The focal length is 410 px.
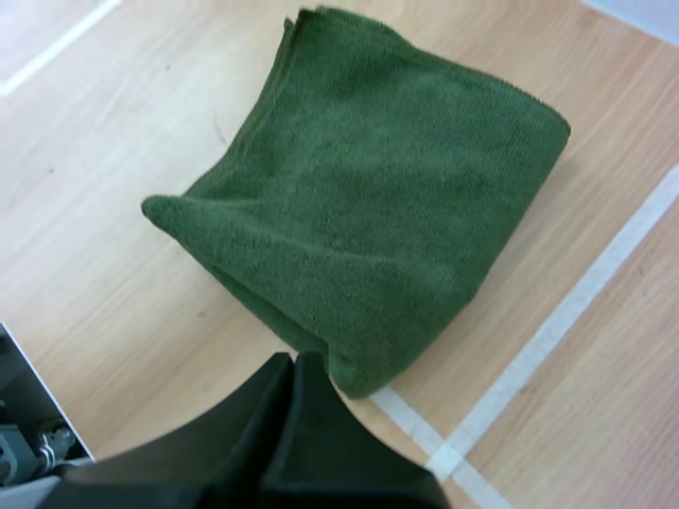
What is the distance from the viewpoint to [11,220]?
0.305 m

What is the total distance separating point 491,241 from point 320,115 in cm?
13.1

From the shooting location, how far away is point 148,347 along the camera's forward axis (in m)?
0.257

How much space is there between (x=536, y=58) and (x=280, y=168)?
198 mm

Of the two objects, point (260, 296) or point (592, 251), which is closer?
point (260, 296)

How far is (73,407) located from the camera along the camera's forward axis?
0.251 m

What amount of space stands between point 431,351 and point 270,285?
0.101 m

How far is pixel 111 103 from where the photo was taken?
32.9 cm

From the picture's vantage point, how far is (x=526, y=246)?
0.247m

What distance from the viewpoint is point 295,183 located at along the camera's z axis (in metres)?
0.243

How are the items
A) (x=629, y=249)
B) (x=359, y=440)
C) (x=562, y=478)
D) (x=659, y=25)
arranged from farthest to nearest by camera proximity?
1. (x=659, y=25)
2. (x=629, y=249)
3. (x=562, y=478)
4. (x=359, y=440)

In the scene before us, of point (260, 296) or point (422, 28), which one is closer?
point (260, 296)

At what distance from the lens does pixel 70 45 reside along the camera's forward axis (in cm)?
35.8

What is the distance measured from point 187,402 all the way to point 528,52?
0.328 m

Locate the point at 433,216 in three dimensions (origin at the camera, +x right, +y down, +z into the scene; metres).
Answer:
(0.049, -0.023, 0.225)

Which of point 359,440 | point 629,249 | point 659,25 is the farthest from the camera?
point 659,25

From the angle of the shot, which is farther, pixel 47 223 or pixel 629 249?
pixel 47 223

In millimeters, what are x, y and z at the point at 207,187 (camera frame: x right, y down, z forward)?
(-85, -44, 255)

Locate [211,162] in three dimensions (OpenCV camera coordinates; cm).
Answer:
(-9.6, -6.9, 29.7)

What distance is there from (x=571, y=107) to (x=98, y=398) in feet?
1.172

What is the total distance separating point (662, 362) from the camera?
8.55 inches

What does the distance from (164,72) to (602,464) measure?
15.61 inches

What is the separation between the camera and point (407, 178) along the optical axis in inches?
9.09
